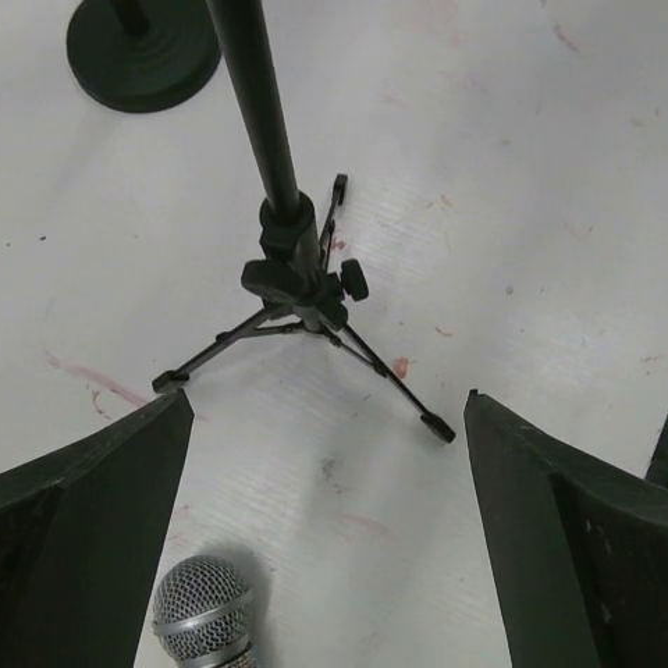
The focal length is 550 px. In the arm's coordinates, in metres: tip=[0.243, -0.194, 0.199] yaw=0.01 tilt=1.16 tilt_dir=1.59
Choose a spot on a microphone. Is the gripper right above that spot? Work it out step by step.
Microphone: pixel (205, 613)
Where the gripper would land: (352, 458)
Offset right in the picture ≈ -0.070 m
Offset up in the picture ≈ -0.076 m
Picture right, in the arm's axes = (cos(yaw), sin(yaw)) = (cos(0.01), sin(0.01)) = (1.000, 0.010)
Picture up, in the arm's axes = (-sin(yaw), cos(yaw)) = (-0.010, 1.000)
Move = offset right × picture right + offset up × picture up = -0.070 × (1.000, 0.010) + (-0.076) × (-0.010, 1.000) = (-0.069, -0.077) m
Target = tip + move = (0.243, -0.194) + (-0.069, -0.077) = (0.174, -0.271) m
Length of the move = √((-0.069)² + (-0.077)²) = 0.103 m
Lined up (within 0.02 m)? 0.103 ≥ 0.02, so no
